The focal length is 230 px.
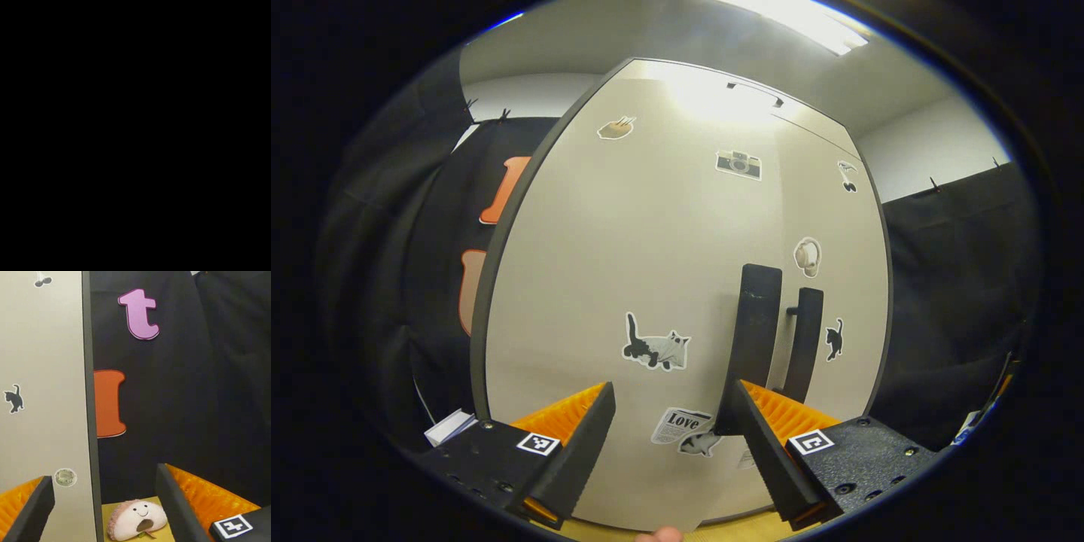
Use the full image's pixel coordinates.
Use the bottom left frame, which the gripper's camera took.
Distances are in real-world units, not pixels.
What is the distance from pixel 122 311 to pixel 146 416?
555 mm

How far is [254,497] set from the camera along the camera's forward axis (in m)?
0.871

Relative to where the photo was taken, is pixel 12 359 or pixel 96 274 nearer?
pixel 12 359

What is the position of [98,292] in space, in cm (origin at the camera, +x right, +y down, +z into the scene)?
(-15.6, -59.6, 89.8)

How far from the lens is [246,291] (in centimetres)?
84.5

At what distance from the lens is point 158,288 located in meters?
1.000

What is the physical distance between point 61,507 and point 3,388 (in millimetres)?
303

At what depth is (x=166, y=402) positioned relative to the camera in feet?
3.388

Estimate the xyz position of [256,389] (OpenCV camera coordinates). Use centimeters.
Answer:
(54.6, -6.5, 90.2)

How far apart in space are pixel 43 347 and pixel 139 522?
0.723 meters

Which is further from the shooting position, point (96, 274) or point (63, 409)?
point (96, 274)

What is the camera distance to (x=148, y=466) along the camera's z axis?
3.448 ft

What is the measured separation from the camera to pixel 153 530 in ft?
2.405

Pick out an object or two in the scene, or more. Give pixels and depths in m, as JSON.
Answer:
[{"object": "cabinet", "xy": [25, 401], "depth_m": 0.377}]

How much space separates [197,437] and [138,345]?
0.592 meters

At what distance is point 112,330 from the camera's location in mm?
922

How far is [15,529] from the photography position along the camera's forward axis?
7.9 centimetres

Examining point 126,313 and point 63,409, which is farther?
point 126,313
